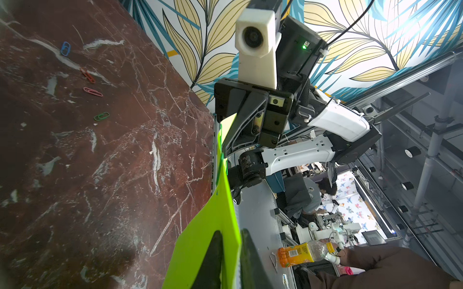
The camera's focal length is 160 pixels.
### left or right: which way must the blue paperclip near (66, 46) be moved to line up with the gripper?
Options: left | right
right

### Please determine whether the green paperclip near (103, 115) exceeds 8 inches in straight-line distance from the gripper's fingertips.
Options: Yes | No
Yes

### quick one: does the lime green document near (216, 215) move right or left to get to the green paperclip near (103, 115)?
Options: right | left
left

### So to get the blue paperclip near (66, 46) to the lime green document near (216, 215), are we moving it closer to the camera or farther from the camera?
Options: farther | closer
closer

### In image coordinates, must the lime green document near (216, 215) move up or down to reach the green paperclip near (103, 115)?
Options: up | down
up

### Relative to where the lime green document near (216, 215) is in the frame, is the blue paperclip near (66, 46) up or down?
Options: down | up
up

